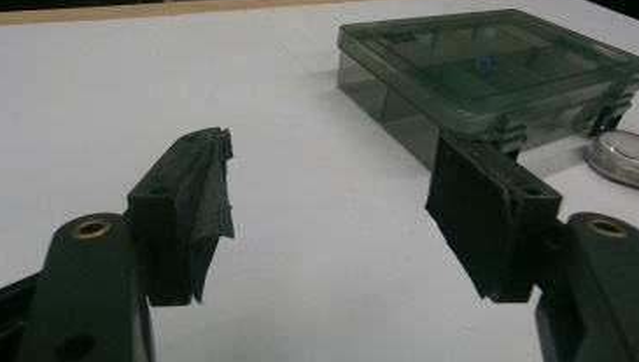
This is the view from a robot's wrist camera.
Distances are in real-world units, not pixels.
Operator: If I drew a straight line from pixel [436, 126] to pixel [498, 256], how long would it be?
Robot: 5.9 inches.
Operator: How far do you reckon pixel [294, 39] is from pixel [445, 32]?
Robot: 5.5 inches.
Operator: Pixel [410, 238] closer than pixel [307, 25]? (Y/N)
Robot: Y.
